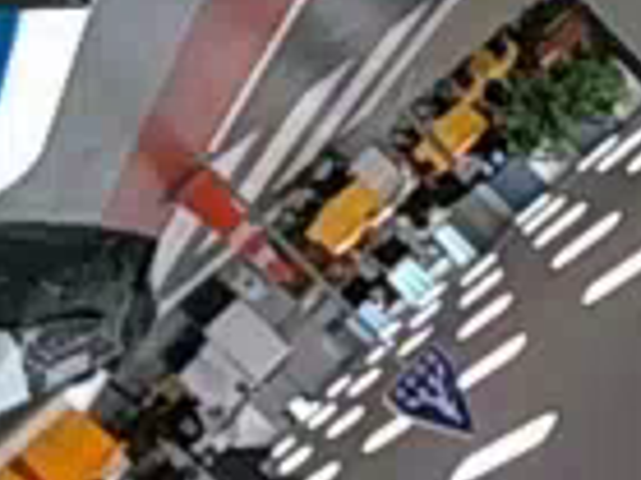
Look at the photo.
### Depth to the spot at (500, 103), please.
11.16 m.

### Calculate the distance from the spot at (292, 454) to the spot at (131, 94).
7.36 m.

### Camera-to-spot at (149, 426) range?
8.46 m.

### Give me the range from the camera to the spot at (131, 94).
3.76 m.

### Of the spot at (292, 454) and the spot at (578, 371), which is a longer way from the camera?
The spot at (292, 454).

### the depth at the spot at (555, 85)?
10.91 m.

